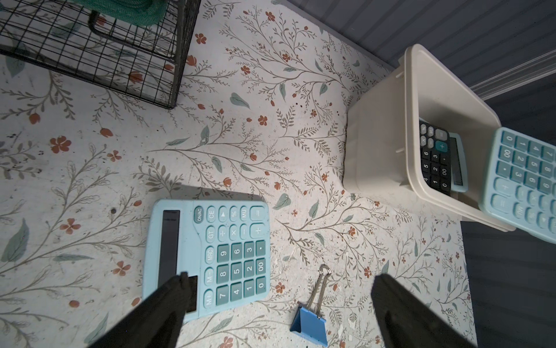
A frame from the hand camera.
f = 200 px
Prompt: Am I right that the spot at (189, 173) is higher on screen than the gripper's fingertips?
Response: Yes.

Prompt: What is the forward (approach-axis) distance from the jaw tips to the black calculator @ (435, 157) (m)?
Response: 0.236 m.

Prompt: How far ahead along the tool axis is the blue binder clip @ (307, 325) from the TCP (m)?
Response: 0.089 m.

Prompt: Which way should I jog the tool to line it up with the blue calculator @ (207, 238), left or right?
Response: Left.

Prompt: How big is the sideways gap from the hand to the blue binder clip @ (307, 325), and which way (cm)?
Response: Right 4.2 cm.

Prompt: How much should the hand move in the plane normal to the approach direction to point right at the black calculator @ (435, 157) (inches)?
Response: Right 10.3 in, down 1.4 in.

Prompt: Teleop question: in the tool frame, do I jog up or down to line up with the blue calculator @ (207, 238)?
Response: Down.

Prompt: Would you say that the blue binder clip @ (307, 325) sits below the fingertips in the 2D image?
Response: Yes.

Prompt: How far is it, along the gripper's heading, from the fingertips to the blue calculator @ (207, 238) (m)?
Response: 0.108 m.

